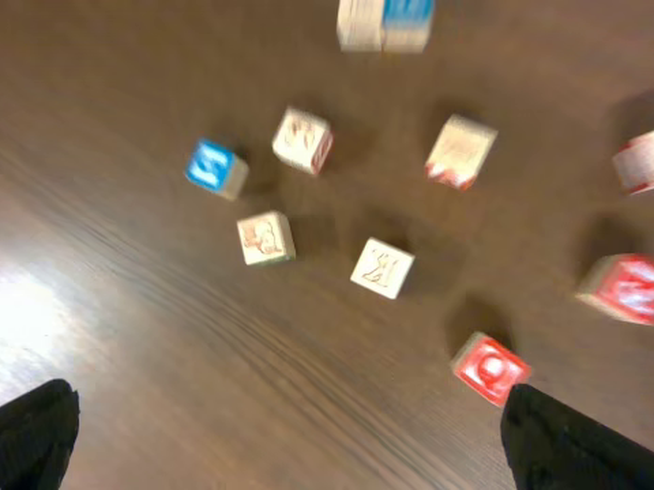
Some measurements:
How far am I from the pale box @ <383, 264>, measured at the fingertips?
roughly 21.0 cm
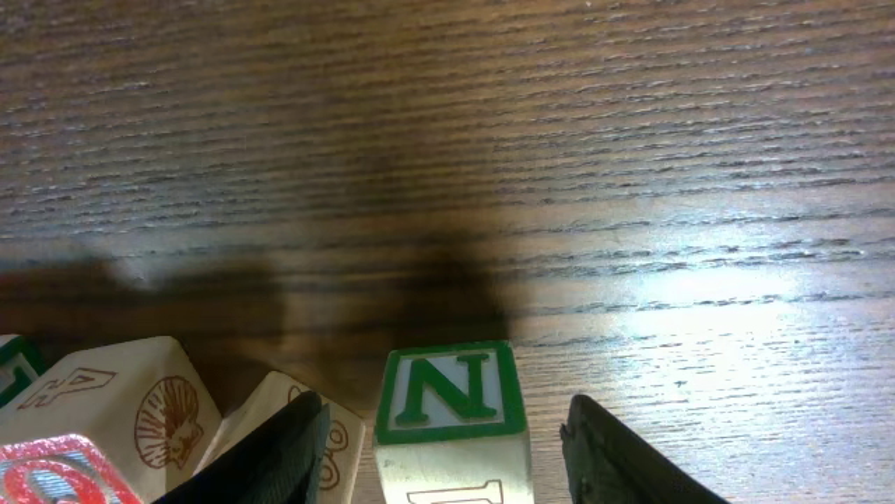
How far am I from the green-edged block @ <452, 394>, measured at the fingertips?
roughly 0.7 cm
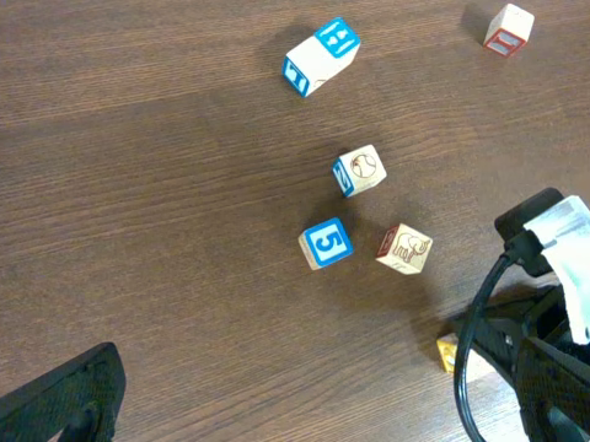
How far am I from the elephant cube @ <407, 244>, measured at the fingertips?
roughly 23.1 cm
